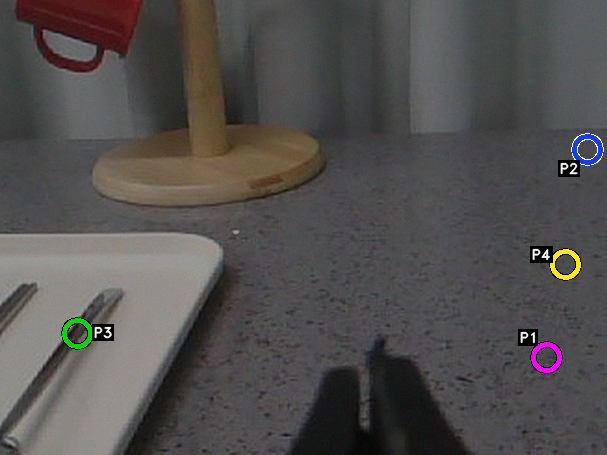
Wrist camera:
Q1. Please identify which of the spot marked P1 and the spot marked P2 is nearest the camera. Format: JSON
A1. {"result": "spot marked P1"}

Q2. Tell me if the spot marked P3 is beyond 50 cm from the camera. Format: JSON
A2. {"result": false}

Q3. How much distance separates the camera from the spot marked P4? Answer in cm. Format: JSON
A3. {"result_cm": 43.5}

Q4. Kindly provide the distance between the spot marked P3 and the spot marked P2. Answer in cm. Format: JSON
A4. {"result_cm": 37.4}

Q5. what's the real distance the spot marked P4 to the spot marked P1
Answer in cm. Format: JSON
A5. {"result_cm": 9.2}

